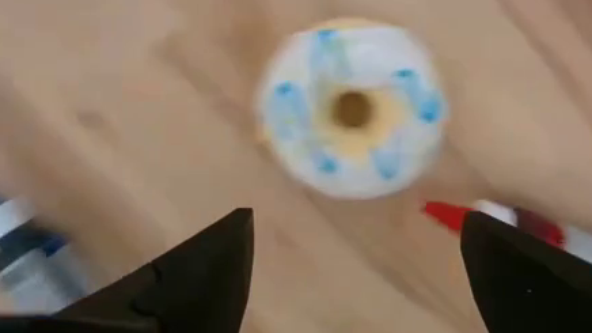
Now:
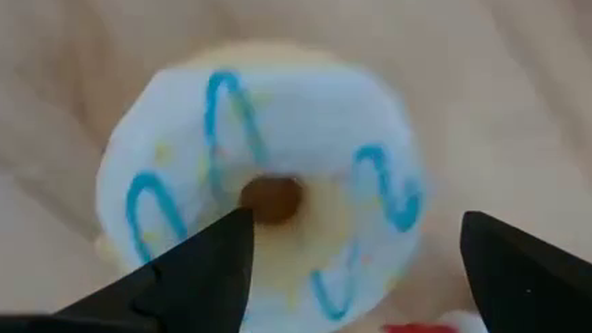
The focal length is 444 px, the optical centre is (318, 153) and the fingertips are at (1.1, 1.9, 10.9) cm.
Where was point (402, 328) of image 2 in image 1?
[437, 202]
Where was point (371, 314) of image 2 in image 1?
[414, 187]
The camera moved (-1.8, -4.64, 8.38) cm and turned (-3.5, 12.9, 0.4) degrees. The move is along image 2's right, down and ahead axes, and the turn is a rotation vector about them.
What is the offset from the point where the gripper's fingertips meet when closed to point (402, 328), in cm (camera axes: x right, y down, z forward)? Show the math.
Match in image 1: (437, 202)
Lens distortion: small
Corrected for the turn = (437, 202) rotated by (3.5, -12.9, -0.4) degrees = (334, 173)
Disparity in y = 173 - 328 = -155 px
Pixels from centre = 173 - 153 = 20 px
Depth = (focal length * move down - pixels from centre * move ahead) / disparity = (444 * (-4.64) - 20 * 8.38) / (-155) = (-2060.16 - 167.6) / (-155) = -2227.76 / (-155) = 14.4 cm
Right of the camera = (x - centre x) * depth / focal length = (402 - 318) * 14.4 / 444 = 2.7 cm
Down from the camera = (y - centre y) * depth / focal length = (328 - 153) * 14.4 / 444 = 5.7 cm
Offset = (right, down, depth) - fingertips = (2.7, 5.7, 14.4) - (1.1, 1.9, 10.9) = (1.6, 3.8, 3.5) cm
Is that point where the fingertips would close? no
